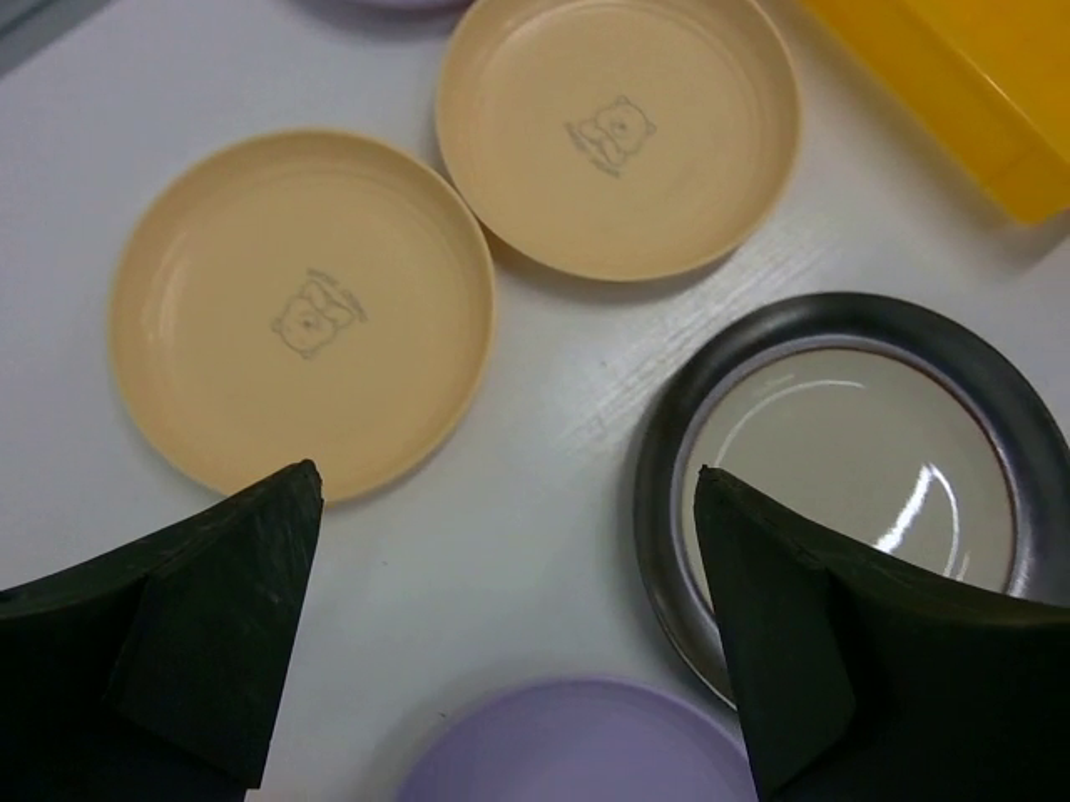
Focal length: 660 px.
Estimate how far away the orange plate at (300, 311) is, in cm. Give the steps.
Actual span ≈ 19.5 cm
Edges: (113, 299), (491, 328)
Span in pixels = √((491 − 113)² + (328 − 299)²) = 379 px
Distance from the camera = focal length × actual span ÷ span in pixels = 660 × 19.5 ÷ 379 = 34.0 cm
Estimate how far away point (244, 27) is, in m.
0.386
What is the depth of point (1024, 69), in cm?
37.4
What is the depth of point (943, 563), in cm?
33.6
